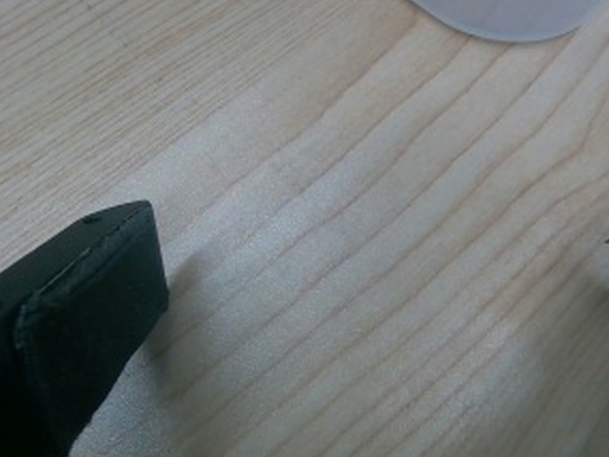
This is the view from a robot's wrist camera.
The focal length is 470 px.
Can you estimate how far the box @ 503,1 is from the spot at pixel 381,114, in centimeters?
5.0cm
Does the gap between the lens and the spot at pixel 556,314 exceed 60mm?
yes
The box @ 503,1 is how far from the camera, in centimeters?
12.1cm
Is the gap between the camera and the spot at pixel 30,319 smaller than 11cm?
yes
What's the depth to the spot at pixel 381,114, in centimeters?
11.2cm
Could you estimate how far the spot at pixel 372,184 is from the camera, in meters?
0.105m
